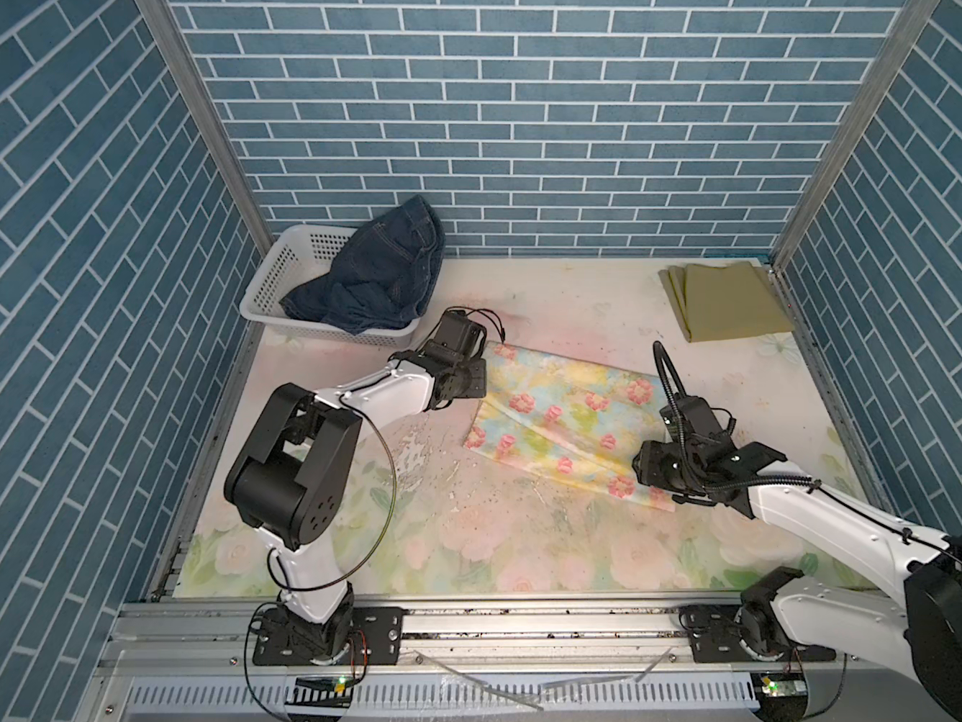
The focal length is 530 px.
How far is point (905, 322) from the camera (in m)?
0.887
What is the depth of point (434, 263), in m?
1.050
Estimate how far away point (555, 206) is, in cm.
116.6
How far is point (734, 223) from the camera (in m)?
1.212
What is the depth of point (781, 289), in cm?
125.7
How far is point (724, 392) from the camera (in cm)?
102.1
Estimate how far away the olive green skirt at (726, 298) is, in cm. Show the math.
Edges: (673, 305), (778, 291)
Physical span ≈ 23.2 cm
Span in the image = √((778 − 673)² + (305 − 291)²) = 106 px
Distance from the camera = focal length × physical span ÷ span in the image = 530 × 23.2 ÷ 106 = 116.0 cm
